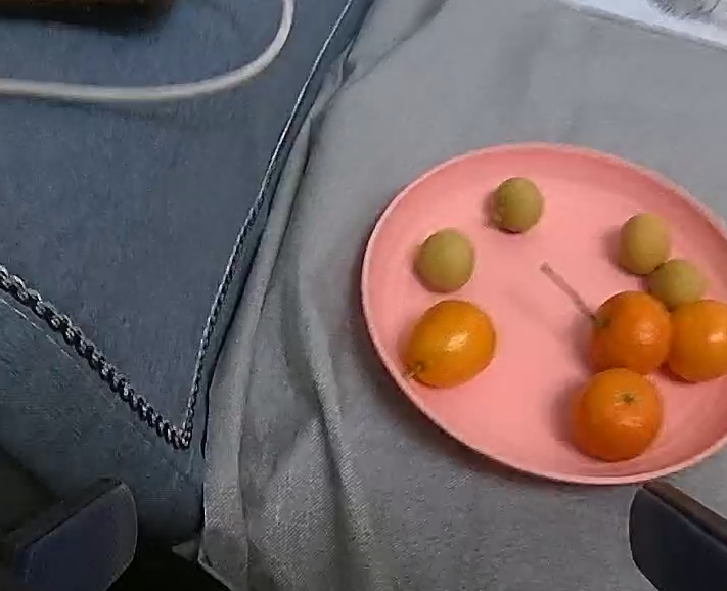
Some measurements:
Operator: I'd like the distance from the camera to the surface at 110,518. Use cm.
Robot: Estimated at 12.5cm.
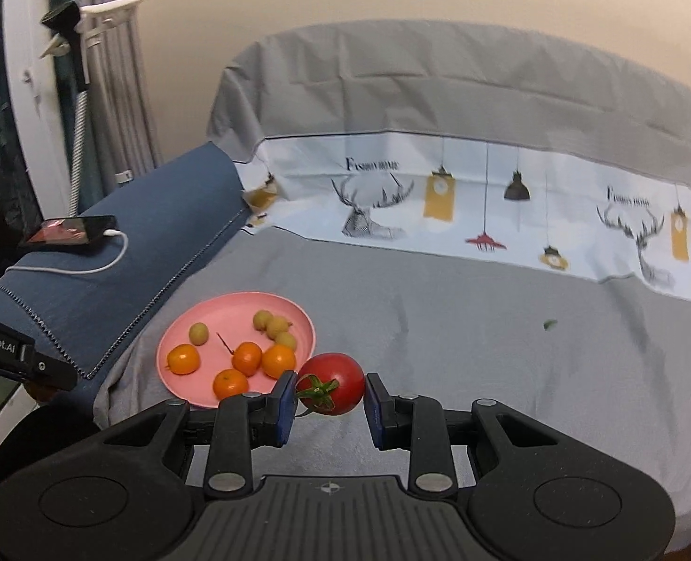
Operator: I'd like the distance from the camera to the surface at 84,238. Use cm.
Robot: Estimated at 35.3cm.
